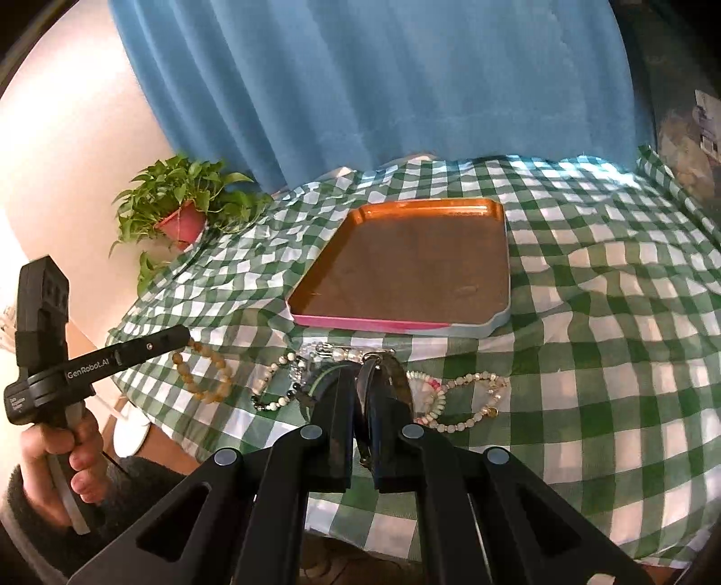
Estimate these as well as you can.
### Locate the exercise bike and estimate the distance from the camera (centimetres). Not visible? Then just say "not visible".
not visible

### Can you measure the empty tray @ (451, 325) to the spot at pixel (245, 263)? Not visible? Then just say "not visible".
39.9 cm

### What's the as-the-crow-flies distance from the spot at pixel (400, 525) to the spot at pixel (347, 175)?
64.8 cm

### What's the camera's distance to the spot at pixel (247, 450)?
21.9 cm

